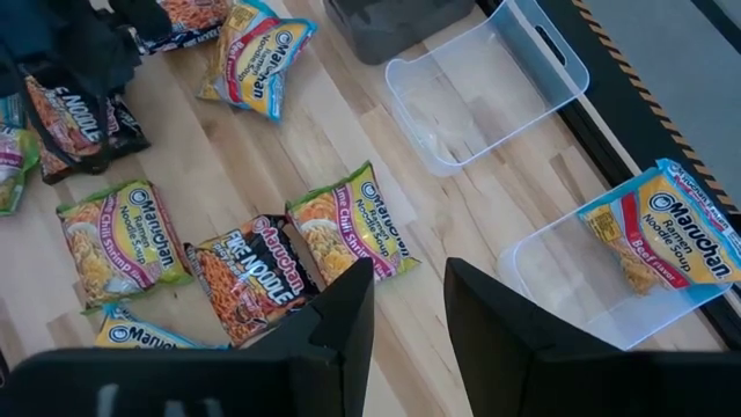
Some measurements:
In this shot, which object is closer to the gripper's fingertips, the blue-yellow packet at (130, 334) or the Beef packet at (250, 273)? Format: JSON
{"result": "Beef packet"}
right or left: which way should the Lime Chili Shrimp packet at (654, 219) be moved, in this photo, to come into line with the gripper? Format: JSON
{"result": "left"}
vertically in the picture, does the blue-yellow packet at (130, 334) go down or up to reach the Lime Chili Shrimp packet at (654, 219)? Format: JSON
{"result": "up"}
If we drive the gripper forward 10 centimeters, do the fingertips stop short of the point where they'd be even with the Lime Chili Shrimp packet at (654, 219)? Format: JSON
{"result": true}
